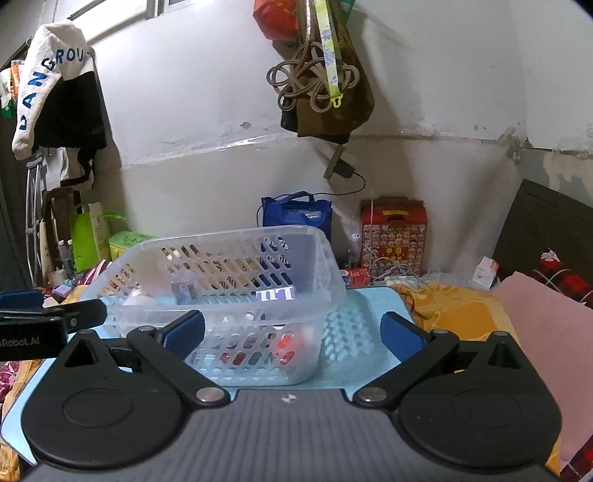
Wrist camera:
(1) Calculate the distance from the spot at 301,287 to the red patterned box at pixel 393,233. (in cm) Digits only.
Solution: 71.7
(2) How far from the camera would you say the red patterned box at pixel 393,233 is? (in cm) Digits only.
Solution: 100.3
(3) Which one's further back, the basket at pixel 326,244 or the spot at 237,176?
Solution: spot at 237,176
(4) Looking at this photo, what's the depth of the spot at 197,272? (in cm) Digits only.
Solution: 39.4
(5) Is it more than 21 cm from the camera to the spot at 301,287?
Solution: yes
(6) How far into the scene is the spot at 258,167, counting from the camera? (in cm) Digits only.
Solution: 100.9
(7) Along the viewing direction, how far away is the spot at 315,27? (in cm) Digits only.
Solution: 59.0
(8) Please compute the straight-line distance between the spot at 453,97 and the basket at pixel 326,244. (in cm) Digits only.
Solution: 94.8
